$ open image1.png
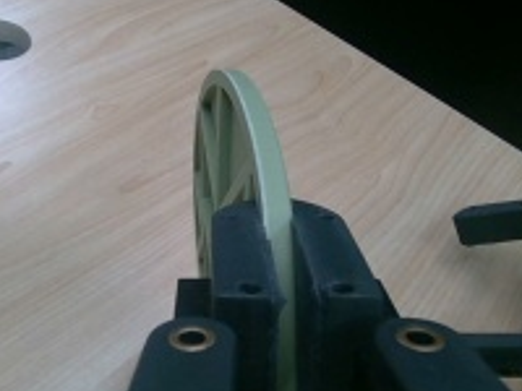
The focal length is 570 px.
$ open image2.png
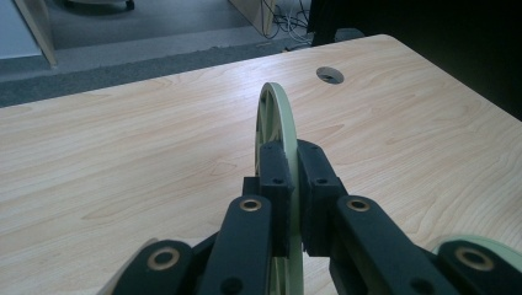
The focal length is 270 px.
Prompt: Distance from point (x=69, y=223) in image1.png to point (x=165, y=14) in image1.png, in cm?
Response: Roughly 23.1 cm.

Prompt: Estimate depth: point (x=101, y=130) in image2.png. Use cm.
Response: Roughly 31.1 cm.

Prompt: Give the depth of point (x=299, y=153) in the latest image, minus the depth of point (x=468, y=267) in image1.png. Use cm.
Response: -25.1 cm.

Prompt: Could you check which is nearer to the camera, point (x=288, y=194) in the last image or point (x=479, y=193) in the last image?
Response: Point (x=288, y=194) in the last image.

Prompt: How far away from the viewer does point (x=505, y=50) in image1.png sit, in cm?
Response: Roughly 79.3 cm.

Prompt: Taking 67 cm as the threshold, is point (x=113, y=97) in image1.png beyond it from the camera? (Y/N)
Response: N.

